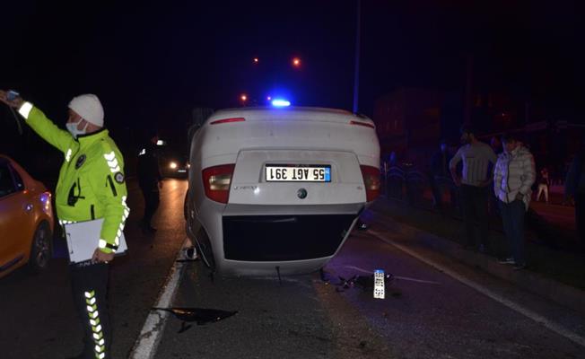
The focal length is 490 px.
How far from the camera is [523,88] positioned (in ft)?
109

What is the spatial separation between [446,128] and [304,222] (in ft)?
145

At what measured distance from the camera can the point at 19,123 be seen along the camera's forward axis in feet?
12.5

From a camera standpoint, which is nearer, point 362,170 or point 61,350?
point 61,350

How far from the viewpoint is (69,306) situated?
4961 mm

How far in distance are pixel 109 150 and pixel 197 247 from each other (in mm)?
2371

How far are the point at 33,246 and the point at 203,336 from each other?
10.7 ft

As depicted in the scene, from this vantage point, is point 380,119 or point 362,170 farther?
point 380,119

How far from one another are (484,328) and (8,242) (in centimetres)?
502

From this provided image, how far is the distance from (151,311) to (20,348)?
1201mm

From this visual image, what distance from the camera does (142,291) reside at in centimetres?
556

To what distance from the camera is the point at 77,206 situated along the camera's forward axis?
9.96 ft

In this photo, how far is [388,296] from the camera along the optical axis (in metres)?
5.49

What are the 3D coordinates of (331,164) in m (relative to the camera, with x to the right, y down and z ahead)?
(0.37, -0.14, 4.66)

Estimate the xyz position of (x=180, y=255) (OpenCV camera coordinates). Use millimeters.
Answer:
(-1699, 1153, 7527)

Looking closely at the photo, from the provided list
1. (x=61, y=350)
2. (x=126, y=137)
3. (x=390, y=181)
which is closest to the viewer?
(x=61, y=350)

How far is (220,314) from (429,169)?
9.14 meters

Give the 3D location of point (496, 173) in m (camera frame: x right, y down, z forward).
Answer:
(2.86, -0.08, 6.92)

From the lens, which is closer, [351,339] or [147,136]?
[351,339]

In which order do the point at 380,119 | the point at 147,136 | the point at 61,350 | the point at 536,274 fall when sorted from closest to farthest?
the point at 61,350 → the point at 536,274 → the point at 147,136 → the point at 380,119

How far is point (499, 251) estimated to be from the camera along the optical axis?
753 cm

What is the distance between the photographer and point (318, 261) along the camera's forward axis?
16.9 ft

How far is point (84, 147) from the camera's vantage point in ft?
10.2
